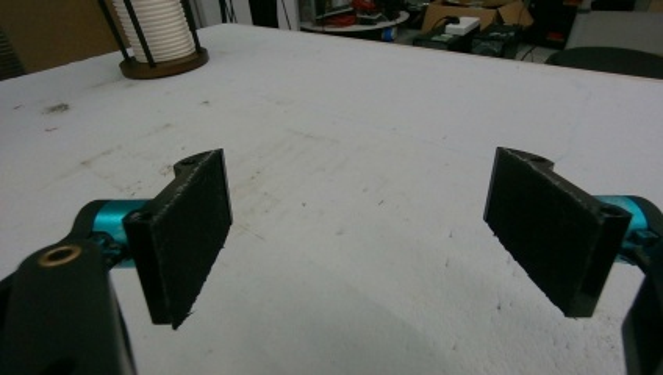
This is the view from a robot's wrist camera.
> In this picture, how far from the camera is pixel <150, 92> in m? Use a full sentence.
The distance between the lens and pixel <150, 92> is 0.360 meters.
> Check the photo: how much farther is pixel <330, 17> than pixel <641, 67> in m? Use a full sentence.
Pixel <330, 17> is farther from the camera than pixel <641, 67> by 1.662 meters.
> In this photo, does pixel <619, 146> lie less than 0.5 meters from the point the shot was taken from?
yes
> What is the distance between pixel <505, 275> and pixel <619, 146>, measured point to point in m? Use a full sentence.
A straight line from pixel <505, 275> to pixel <619, 146> would be 0.149 meters long.
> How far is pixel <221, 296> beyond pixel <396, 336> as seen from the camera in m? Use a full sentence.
Seen from the camera, pixel <221, 296> lies further off than pixel <396, 336> by about 0.021 meters.
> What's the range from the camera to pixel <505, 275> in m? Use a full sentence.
Seen from the camera, pixel <505, 275> lies at a depth of 0.148 meters.
